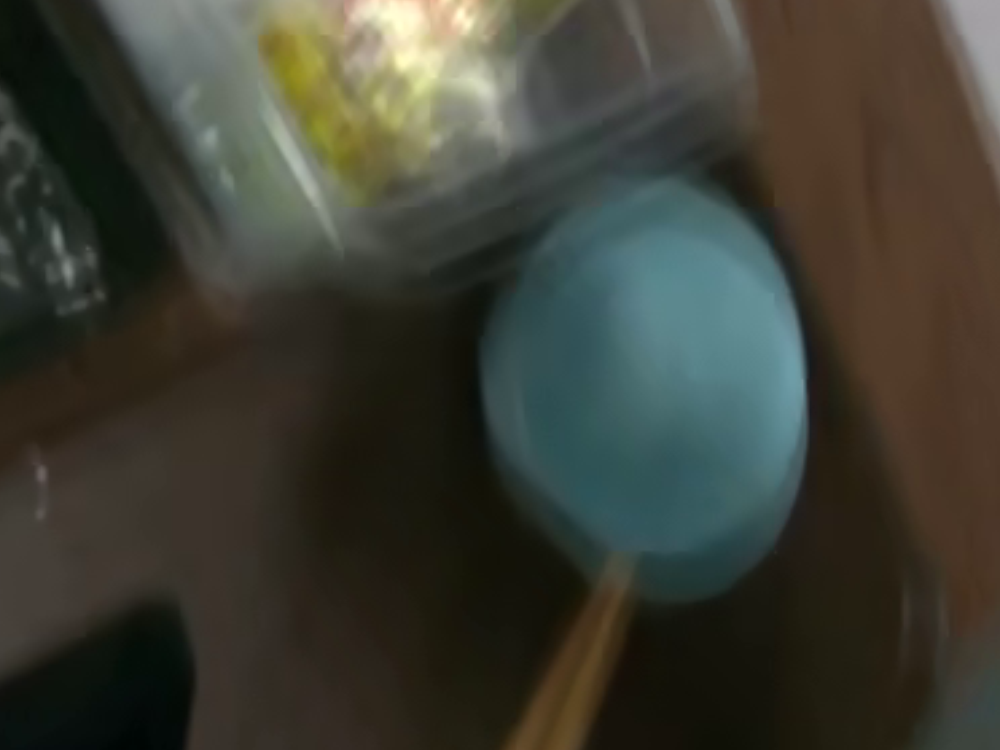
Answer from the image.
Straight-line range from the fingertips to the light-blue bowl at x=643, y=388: 188 millimeters.
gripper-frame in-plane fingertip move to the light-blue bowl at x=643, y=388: 15 millimeters right, 59 millimeters down.
